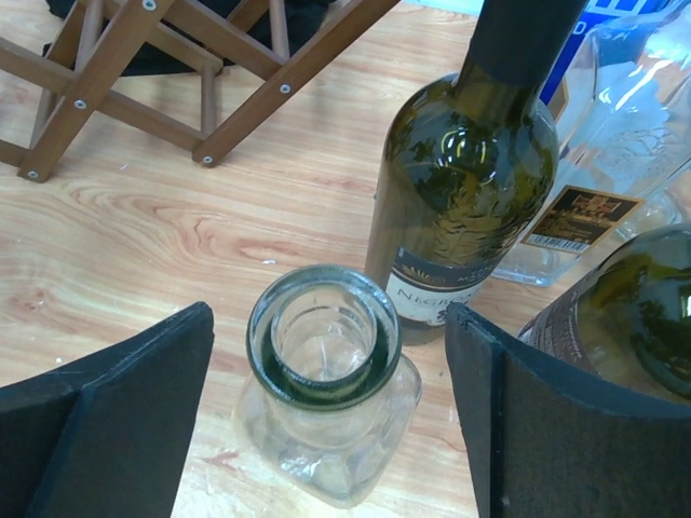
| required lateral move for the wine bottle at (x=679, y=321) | right |
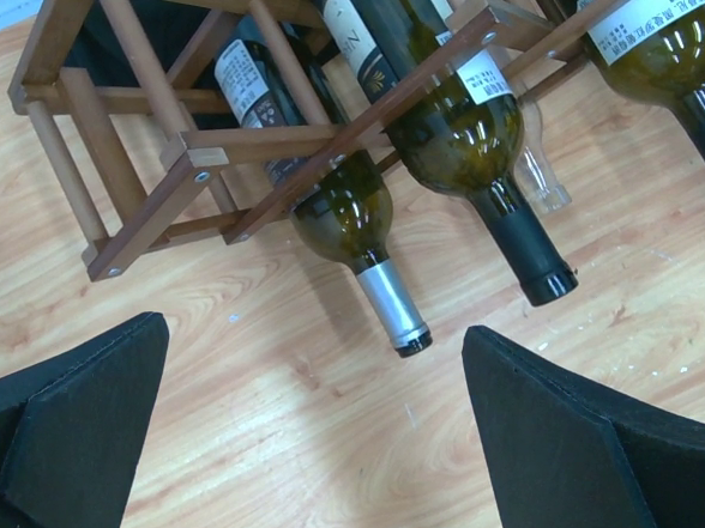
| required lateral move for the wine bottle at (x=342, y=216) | right |
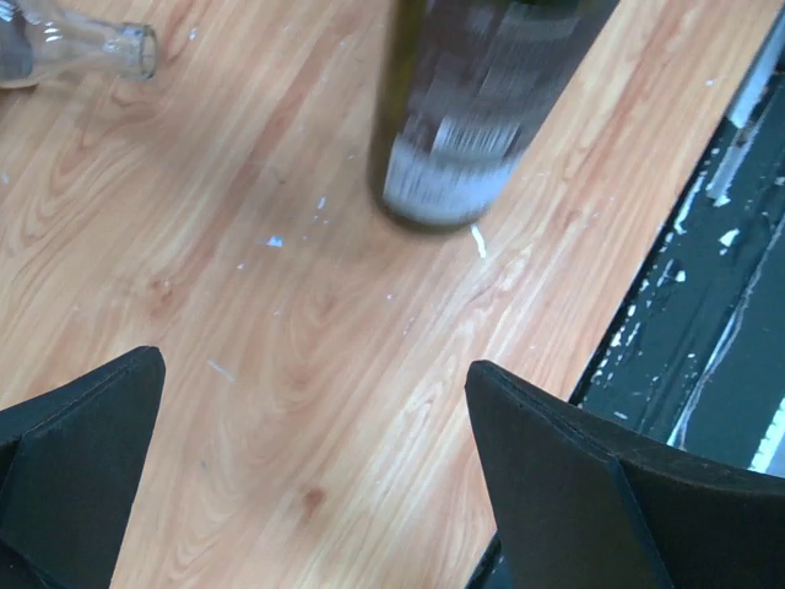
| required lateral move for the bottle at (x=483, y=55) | right |
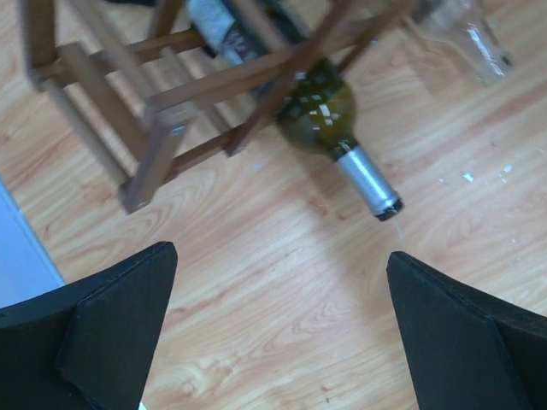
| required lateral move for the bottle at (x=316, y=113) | right |
